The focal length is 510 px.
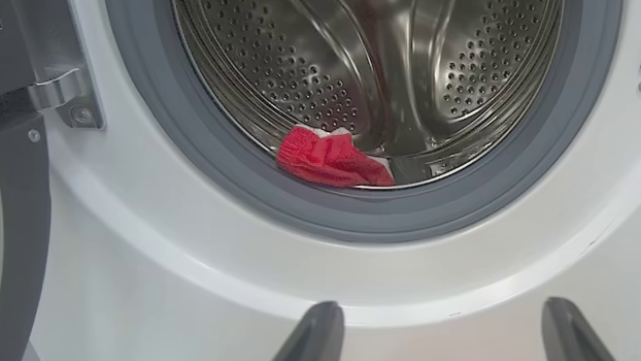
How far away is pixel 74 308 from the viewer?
1.451ft

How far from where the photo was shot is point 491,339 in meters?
0.429

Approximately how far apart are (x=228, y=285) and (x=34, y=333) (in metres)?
0.165

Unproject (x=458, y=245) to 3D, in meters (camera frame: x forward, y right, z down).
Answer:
(0.408, 0.113, 0.054)

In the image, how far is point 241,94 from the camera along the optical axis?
0.441 metres

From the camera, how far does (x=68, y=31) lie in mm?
355

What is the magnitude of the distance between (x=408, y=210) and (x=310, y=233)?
81mm

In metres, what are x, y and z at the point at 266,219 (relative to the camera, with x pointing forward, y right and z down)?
(0.414, -0.041, 0.031)

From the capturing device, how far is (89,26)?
0.355 m

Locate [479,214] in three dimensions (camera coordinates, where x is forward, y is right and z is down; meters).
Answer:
(0.389, 0.125, 0.026)

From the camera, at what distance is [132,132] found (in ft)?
1.270

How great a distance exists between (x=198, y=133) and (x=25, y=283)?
0.458 feet

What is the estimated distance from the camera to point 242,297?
1.418 ft

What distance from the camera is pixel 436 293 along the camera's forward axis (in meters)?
0.428

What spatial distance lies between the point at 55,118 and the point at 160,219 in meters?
0.095

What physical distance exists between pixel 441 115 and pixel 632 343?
0.285 meters

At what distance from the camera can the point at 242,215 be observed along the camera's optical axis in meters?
0.413

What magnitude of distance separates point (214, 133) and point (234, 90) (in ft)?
0.194
